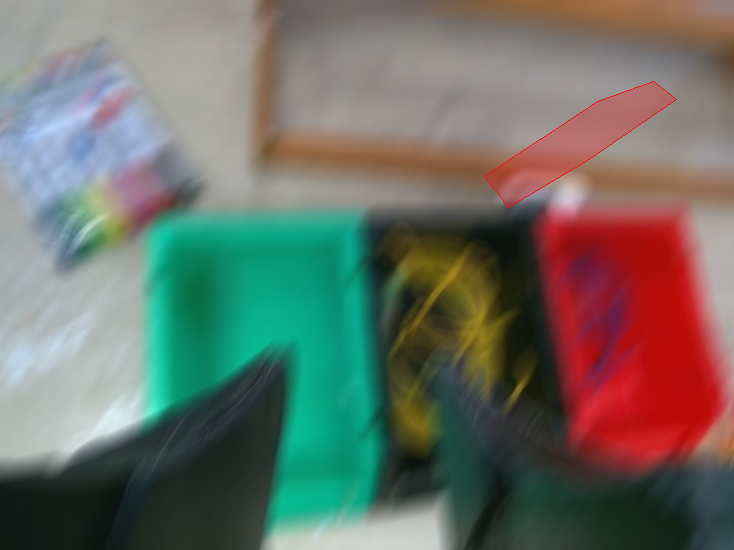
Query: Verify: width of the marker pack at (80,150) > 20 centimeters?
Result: no
